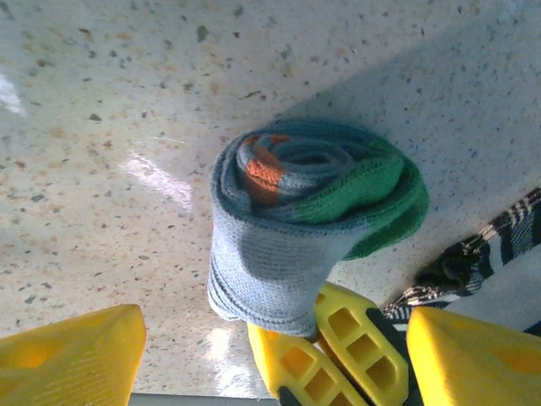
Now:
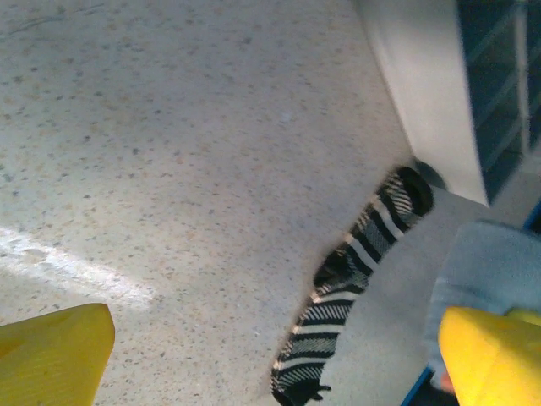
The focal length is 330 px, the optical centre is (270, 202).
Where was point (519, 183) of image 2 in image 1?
out of view
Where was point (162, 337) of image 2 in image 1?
[203, 326]
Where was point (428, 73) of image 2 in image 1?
out of view
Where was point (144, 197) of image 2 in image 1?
[206, 133]
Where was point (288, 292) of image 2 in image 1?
[379, 285]
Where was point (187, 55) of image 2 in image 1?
out of view
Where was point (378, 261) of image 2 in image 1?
[505, 263]
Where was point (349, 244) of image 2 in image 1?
[487, 240]
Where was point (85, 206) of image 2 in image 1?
[92, 137]
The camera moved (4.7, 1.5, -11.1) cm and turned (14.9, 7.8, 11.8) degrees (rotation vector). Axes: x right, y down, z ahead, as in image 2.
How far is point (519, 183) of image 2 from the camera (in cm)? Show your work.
Same point in image 1: out of view, so can't triangulate
Estimated depth ~ 59.9 cm
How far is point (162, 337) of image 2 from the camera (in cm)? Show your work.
Same point in image 1: (203, 326)
Lens distortion: small
Without the rotation = (203, 326) rotated by (-14.9, -7.8, -11.8) degrees = (182, 463)
Disparity in y = 463 - 337 = 126 px
Pixels from centre = 463 - 202 = 261 px
Depth = (focal length * move down - pixels from centre * move ahead) / disparity = (330 * 1.5 - 261 * (-11.1)) / 126 = (495 - (-2897.1)) / 126 = 3392.1 / 126 = 26.9 cm
